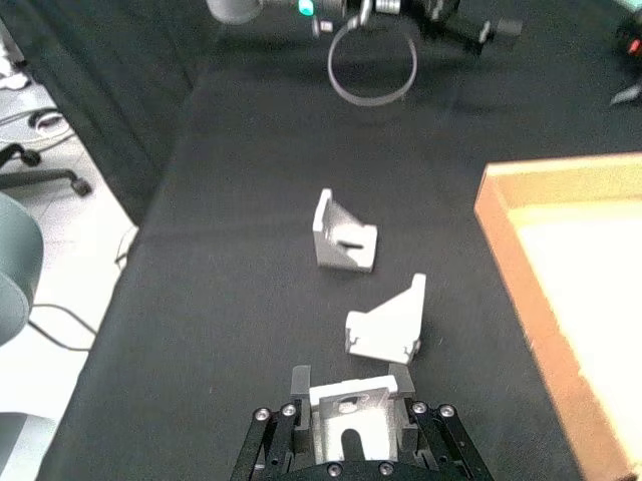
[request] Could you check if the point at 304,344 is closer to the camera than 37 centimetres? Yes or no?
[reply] Yes
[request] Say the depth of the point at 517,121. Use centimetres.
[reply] 38.7 centimetres
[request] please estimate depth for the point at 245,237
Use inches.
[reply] 11.9 inches
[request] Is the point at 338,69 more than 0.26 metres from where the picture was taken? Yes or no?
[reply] Yes
